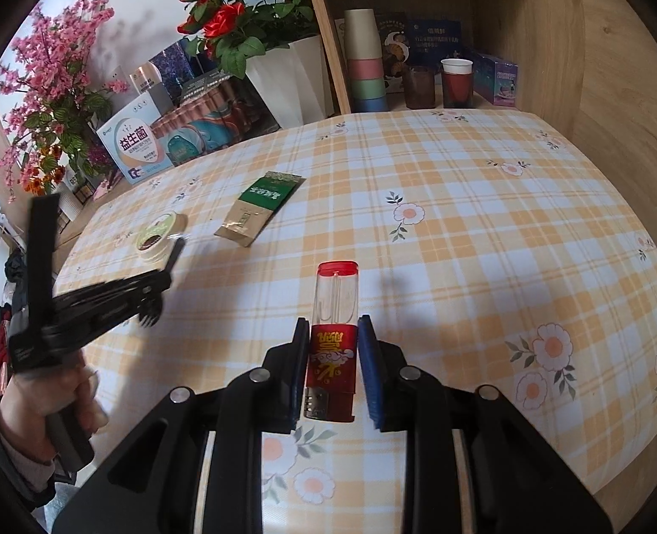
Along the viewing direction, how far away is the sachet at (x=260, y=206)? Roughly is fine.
287 mm.
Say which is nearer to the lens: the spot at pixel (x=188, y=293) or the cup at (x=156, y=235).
The spot at pixel (x=188, y=293).
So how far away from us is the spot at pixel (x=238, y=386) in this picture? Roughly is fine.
73 mm.
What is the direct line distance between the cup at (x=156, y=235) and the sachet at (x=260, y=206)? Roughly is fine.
159 mm.
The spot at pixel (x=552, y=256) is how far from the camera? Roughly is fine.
174 mm.
